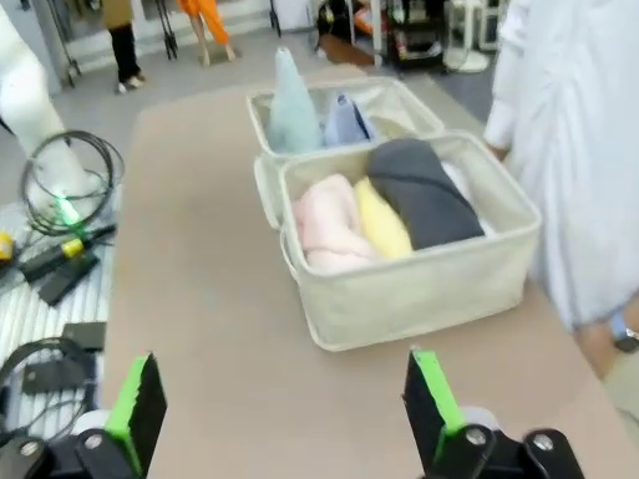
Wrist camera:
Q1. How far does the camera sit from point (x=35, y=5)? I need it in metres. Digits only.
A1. 2.9

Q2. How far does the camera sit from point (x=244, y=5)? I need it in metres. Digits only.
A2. 3.9

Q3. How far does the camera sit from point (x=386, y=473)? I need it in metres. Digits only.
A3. 0.4

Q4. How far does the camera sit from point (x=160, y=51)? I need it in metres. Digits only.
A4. 3.9

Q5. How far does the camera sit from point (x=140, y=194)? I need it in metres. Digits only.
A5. 0.8

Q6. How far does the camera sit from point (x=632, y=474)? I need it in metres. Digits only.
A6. 0.4

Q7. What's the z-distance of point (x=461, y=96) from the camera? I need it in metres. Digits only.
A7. 2.9

